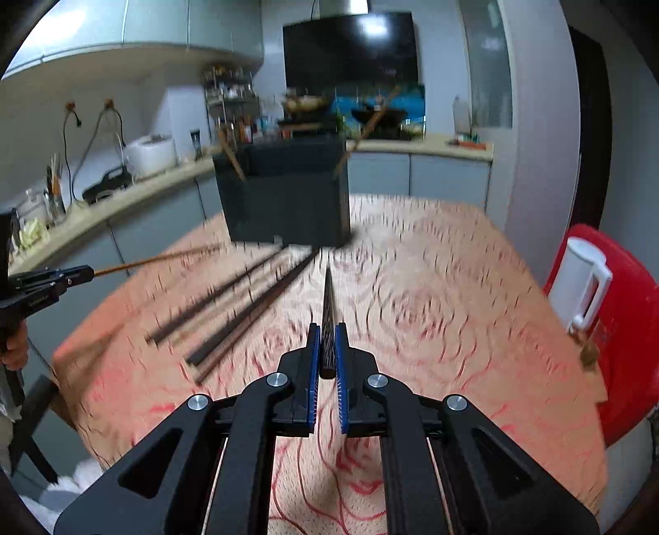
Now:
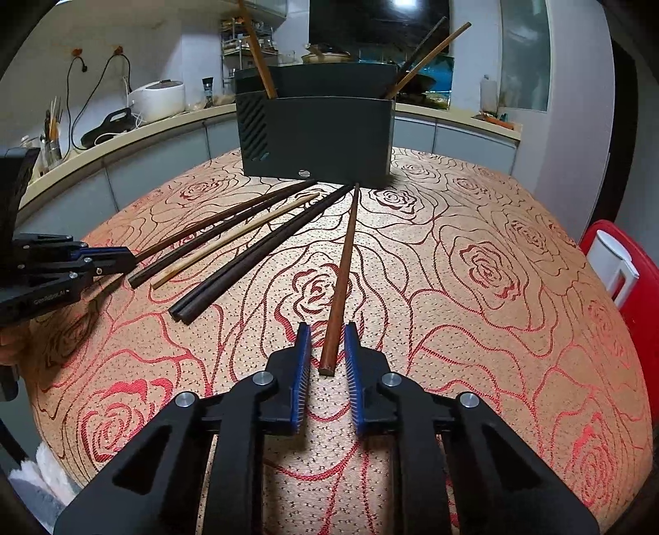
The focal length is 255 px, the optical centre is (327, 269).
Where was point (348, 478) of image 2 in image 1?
[289, 453]
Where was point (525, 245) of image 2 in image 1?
[463, 282]
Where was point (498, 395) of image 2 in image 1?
hidden
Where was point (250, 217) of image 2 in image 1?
[236, 284]
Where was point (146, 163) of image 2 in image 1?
[146, 222]
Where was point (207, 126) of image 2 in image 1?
[198, 182]
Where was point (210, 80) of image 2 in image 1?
[197, 133]
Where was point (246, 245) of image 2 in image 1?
[233, 308]
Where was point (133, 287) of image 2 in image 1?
[156, 343]
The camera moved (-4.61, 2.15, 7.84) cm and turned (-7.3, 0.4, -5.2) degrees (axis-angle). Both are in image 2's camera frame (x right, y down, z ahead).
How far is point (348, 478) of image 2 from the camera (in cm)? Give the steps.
In image 1: (289, 453)
Lens distortion: too large to triangulate
Estimated depth ≈ 7.5 cm
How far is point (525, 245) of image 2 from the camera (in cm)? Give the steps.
In image 1: (463, 282)
Lens distortion: too large to triangulate
Estimated depth ≈ 21.2 cm
